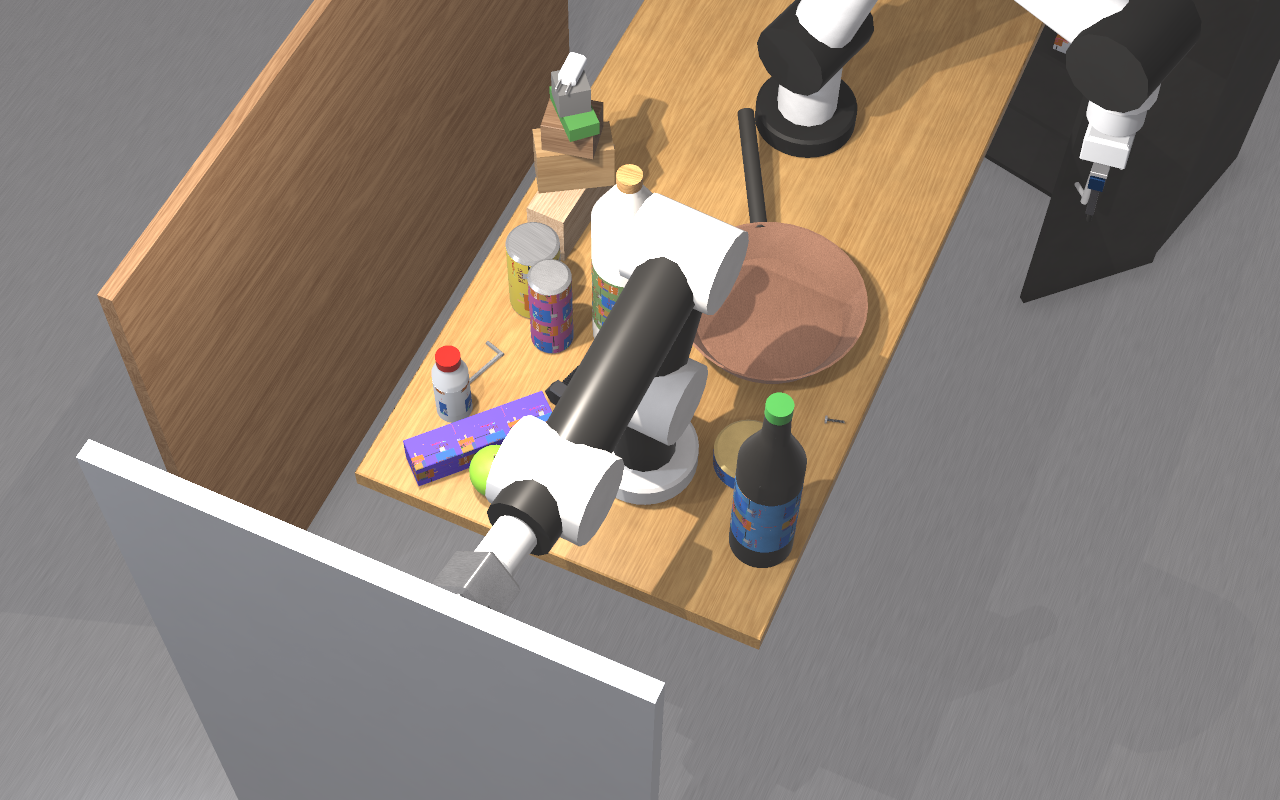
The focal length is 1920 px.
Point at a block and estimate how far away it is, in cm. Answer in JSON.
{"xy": [574, 167], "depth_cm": 238.1}
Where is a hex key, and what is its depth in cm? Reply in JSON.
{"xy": [490, 362], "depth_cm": 237.1}
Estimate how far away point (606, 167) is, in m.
2.390
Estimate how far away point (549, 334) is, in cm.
234.4
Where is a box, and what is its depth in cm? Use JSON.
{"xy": [468, 438], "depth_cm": 227.2}
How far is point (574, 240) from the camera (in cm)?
246.3
